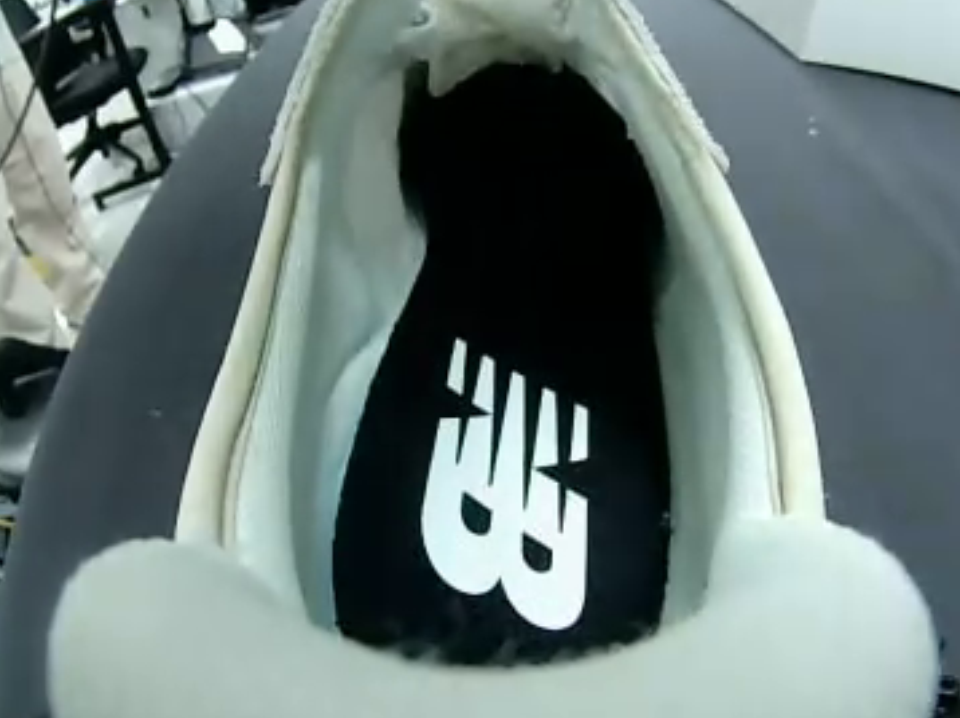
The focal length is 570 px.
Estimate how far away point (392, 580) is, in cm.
8.9
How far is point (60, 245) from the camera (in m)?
1.019
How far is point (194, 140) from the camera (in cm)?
27.0
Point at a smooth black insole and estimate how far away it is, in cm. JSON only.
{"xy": [505, 491], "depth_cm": 10.0}
